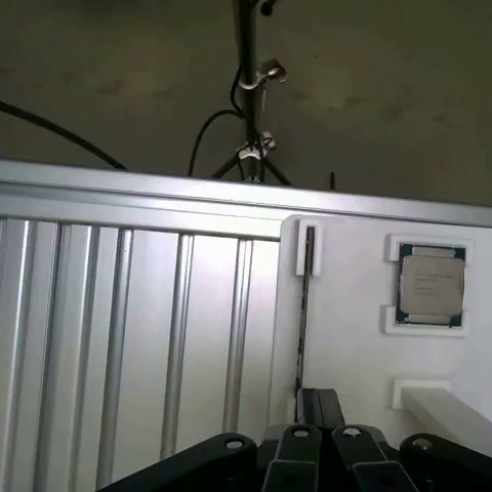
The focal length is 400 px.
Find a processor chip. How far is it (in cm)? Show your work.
Position in the image: (431, 271)
Edges: (428, 324), (433, 246)
Apparent span = √((433 − 428)² + (324 − 246)²) = 78 px
Actual span ≈ 5.1 cm
Distance = focal length × actual span ÷ apparent span = 400 × 5.1 ÷ 78 = 26.2 cm
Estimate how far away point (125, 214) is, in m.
0.268
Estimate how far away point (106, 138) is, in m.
1.118
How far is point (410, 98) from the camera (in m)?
1.202
